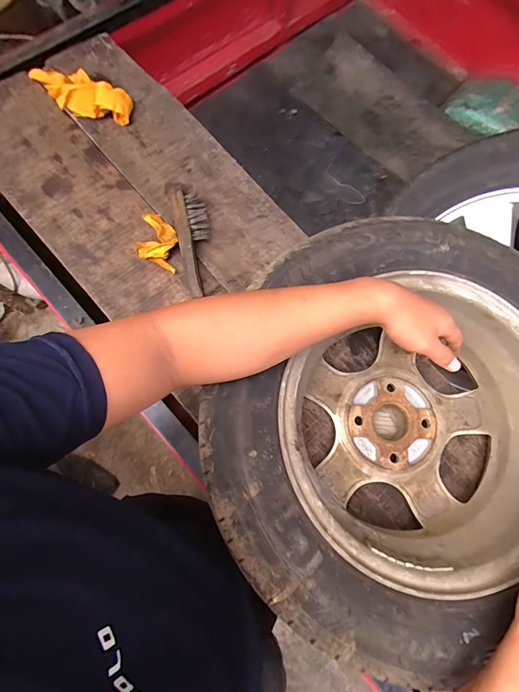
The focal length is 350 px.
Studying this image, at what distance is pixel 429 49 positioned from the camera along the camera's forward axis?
3.825 ft

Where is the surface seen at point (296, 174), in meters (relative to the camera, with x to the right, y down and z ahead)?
(0.108, -0.500, 1.032)

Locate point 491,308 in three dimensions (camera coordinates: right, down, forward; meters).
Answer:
(0.293, -0.047, 0.434)

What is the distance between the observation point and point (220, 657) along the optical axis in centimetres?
26.3

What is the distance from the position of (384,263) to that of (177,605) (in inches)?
15.73

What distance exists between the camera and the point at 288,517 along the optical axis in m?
0.344

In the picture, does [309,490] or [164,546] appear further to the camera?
[309,490]

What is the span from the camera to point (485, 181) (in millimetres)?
583

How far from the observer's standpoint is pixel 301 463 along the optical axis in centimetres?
37.3

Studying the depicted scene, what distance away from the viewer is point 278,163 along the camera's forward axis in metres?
1.023

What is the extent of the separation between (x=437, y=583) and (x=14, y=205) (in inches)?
30.52

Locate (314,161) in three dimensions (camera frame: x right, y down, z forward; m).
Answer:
(0.162, -0.537, 1.034)

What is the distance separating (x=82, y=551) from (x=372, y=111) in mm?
1245

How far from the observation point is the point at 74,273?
1.808ft

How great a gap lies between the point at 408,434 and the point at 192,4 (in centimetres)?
108.3

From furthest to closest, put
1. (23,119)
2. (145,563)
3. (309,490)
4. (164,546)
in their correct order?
(23,119) → (309,490) → (164,546) → (145,563)

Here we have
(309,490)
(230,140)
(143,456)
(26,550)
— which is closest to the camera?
(26,550)

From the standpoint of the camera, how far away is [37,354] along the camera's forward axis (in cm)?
26.1

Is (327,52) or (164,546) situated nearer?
(164,546)

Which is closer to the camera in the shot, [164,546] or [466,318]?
[164,546]

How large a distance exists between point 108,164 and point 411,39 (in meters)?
1.232

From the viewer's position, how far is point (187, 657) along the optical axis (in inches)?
8.94

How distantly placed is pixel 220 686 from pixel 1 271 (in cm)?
152.1
